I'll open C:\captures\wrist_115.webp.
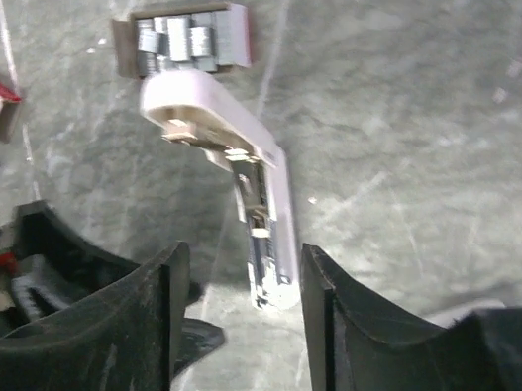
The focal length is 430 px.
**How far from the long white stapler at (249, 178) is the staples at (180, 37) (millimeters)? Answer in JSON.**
{"answer_mm": 103}

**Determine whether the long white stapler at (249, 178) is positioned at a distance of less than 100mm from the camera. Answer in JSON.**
{"answer": false}

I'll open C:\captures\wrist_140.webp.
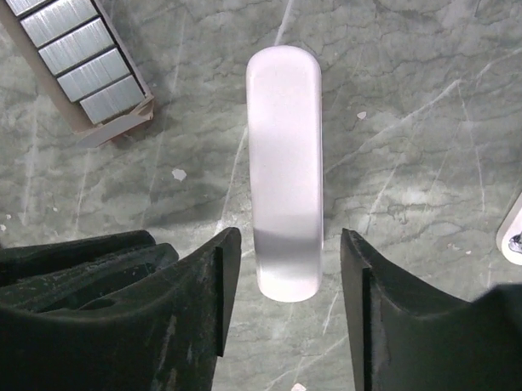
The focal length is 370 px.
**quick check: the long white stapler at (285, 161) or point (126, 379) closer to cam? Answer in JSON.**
{"answer": "point (126, 379)"}

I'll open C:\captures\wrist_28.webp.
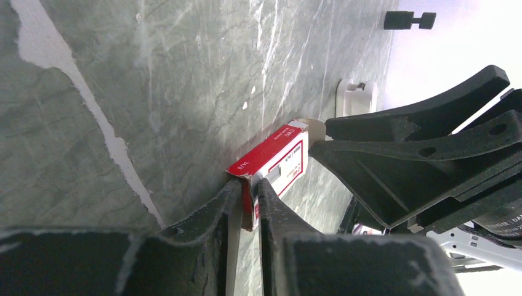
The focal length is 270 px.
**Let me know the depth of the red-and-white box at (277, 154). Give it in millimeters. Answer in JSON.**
{"answer_mm": 157}

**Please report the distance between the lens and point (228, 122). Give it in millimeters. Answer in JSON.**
{"answer_mm": 135}

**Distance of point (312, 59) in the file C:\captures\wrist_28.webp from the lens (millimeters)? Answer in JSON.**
{"answer_mm": 209}

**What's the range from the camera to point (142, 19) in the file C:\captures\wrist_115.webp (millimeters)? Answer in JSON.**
{"answer_mm": 276}

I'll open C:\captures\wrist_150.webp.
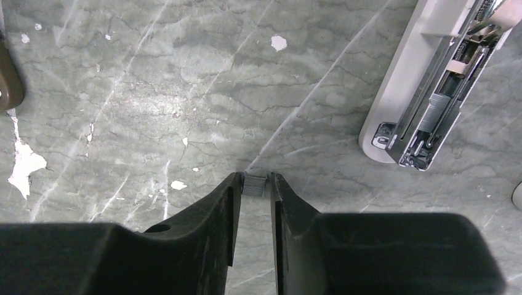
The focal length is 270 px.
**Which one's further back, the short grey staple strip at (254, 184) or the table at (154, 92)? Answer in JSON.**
{"answer": "short grey staple strip"}

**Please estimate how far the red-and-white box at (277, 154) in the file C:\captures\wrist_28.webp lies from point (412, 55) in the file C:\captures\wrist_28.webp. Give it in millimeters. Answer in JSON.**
{"answer_mm": 601}

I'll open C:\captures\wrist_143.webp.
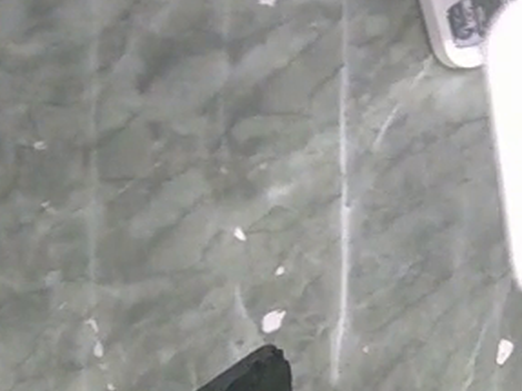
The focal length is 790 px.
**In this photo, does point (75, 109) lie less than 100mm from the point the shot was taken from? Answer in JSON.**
{"answer": false}

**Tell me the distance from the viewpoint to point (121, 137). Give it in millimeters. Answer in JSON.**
{"answer_mm": 216}

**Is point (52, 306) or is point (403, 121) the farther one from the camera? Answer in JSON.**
{"answer": "point (403, 121)"}

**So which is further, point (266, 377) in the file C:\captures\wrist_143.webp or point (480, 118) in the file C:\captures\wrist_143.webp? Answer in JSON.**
{"answer": "point (480, 118) in the file C:\\captures\\wrist_143.webp"}

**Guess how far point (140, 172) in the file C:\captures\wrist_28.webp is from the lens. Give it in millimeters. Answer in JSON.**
{"answer_mm": 96}

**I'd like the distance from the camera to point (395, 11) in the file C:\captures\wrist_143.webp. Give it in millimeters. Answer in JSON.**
{"answer_mm": 258}

